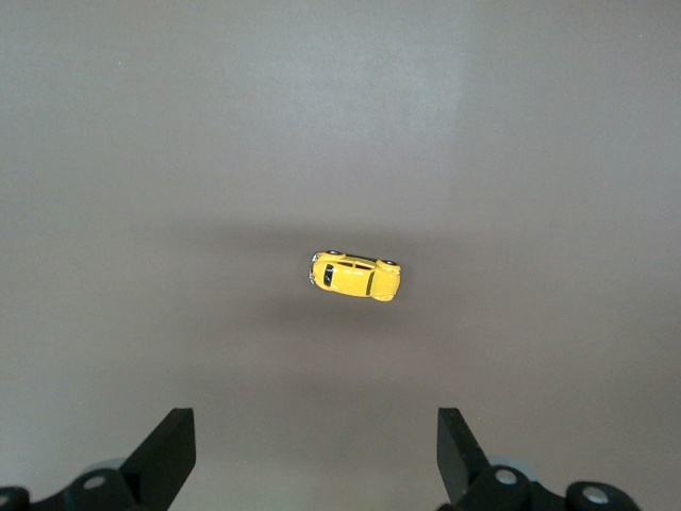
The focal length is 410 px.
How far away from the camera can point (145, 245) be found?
50.8 centimetres

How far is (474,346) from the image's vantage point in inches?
21.01

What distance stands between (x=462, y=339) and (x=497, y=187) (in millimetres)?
195

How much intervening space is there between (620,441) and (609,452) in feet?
0.08

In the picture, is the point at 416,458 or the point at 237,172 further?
the point at 416,458

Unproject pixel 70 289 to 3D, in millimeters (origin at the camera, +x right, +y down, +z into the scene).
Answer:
(-350, 37, 524)

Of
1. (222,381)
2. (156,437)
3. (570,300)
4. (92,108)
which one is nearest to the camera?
(156,437)

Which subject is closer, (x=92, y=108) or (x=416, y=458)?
(x=92, y=108)

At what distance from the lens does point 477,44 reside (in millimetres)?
446

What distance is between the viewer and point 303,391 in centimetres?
55.4

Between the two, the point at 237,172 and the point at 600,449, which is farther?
the point at 600,449

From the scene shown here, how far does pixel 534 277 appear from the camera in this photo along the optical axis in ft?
1.67

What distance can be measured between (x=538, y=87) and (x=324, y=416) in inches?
19.13

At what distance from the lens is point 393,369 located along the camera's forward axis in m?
0.54

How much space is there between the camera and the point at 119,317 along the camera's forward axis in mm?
532

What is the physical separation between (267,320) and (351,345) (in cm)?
11.3

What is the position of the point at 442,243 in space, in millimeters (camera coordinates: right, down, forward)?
(119, -21, 502)

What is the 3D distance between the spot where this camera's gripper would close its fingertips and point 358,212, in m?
0.35

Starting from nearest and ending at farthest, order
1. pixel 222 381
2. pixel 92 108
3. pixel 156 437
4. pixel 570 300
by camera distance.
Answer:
1. pixel 156 437
2. pixel 92 108
3. pixel 570 300
4. pixel 222 381

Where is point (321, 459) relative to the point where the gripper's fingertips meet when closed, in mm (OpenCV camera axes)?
(-21, 219, 416)

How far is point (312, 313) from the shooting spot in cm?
52.7

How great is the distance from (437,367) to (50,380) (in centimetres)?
52.4

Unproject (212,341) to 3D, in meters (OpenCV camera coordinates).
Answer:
(-0.172, 0.106, 0.538)

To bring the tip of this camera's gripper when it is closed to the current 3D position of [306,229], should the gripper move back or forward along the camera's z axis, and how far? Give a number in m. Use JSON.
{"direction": "forward", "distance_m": 0.336}

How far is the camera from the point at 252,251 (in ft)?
1.67

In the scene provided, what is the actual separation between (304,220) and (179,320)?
0.21 metres

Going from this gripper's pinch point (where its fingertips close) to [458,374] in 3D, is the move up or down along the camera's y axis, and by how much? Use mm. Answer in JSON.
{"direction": "down", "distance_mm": 88}
